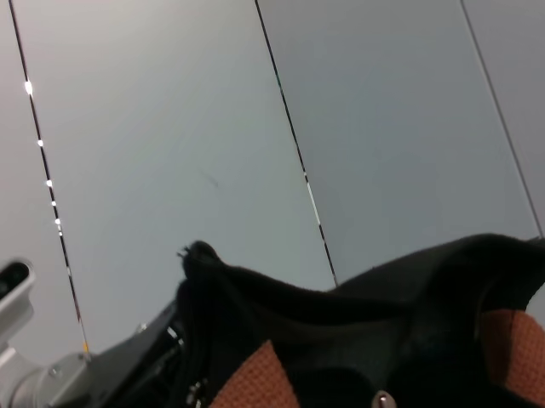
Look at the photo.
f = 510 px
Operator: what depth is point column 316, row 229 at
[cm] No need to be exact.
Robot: 93 cm.
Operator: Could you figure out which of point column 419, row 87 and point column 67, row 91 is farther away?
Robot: Point column 67, row 91.
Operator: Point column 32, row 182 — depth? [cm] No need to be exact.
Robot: 75 cm.
